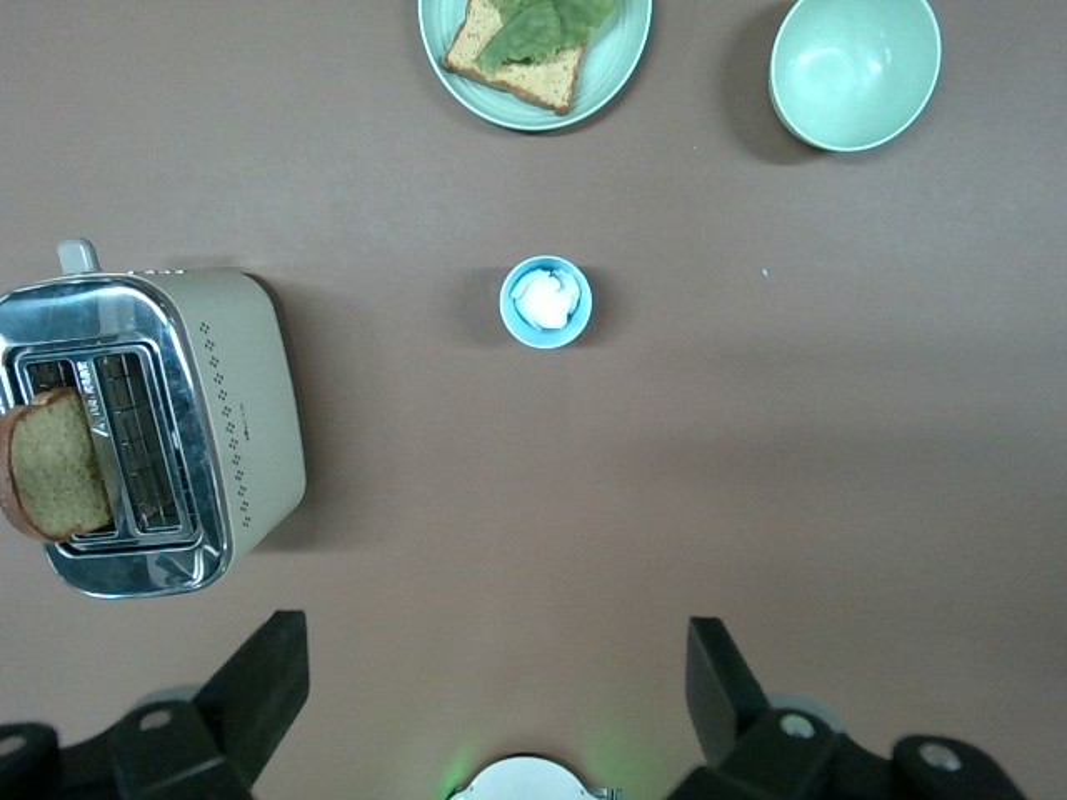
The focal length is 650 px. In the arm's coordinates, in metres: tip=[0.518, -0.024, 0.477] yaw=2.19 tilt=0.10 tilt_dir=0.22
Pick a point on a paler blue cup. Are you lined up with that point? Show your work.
Paler blue cup: at (546, 302)
Where the gripper would land: (547, 382)
Error right in the picture ≈ 0.002 m
Error up in the picture ≈ 0.080 m
Picture right, in the arm's axes = (cos(yaw), sin(yaw)) = (cos(2.19), sin(2.19)) = (-0.580, 0.814)
Picture up, in the arm's axes = (-sin(yaw), cos(yaw)) = (-0.814, -0.580)
Move = error right × picture right + error up × picture up = 0.002 × (-0.580, 0.814) + 0.080 × (-0.814, -0.580) = (-0.066, -0.045) m
Target = tip + move = (0.518, -0.024) + (-0.066, -0.045) = (0.452, -0.069) m
Length of the move = √((-0.066)² + (-0.045)²) = 0.080 m
Lined up (within 0.02 m)? 0.080 ≥ 0.02, so no
